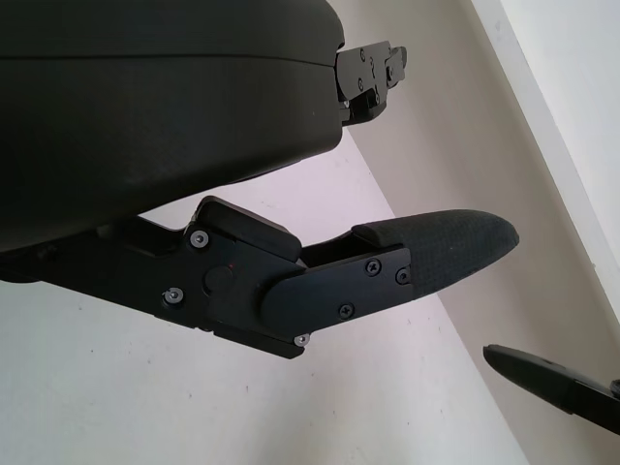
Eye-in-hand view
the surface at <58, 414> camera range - 14.9 centimetres
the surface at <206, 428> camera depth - 20.0 centimetres
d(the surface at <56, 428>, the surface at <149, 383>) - 4.3 centimetres
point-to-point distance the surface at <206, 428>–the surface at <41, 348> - 9.2 centimetres
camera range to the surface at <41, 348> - 15.3 centimetres
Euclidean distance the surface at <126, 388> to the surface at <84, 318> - 3.8 centimetres
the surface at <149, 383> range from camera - 18.5 centimetres
